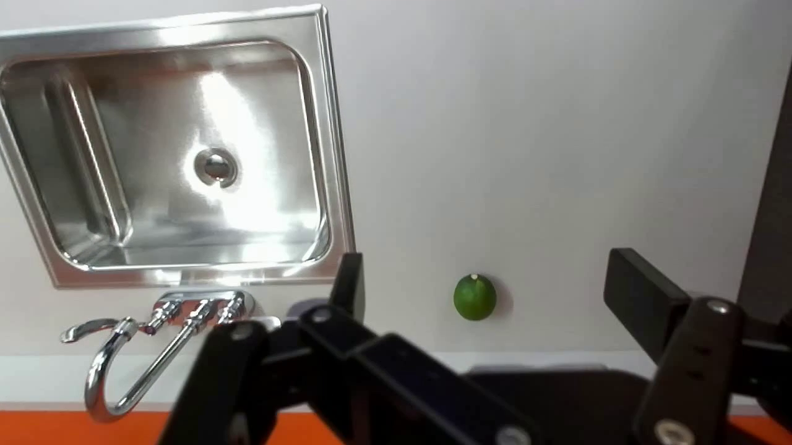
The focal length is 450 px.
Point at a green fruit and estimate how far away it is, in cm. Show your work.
Pixel: (476, 297)
Edge pixels: (475, 274), (475, 321)
Apparent size = 321 - 274 = 47 px
True size: about 6.4 cm
Distance from the camera = focal length * true size / apparent size = 450 * 6.4 / 47 = 61.3 cm
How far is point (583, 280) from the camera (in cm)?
62.8
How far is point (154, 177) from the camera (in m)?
0.739
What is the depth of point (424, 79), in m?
0.546
